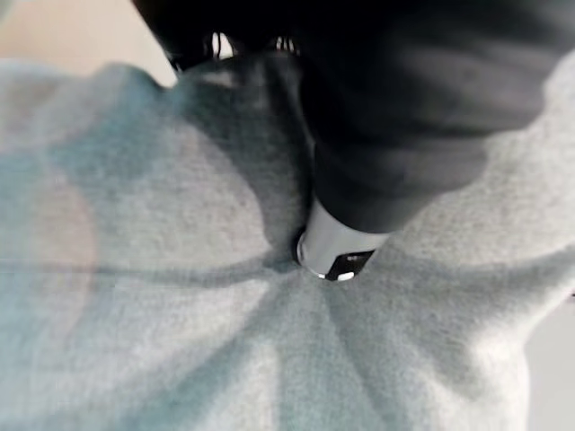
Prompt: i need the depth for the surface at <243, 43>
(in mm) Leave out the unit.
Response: 86

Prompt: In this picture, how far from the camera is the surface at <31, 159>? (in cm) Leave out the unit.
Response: 8.4

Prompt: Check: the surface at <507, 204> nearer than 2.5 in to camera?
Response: no

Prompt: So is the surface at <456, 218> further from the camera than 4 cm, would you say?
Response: yes

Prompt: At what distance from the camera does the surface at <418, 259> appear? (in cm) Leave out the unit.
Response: 9.2

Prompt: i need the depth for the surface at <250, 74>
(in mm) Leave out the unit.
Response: 82

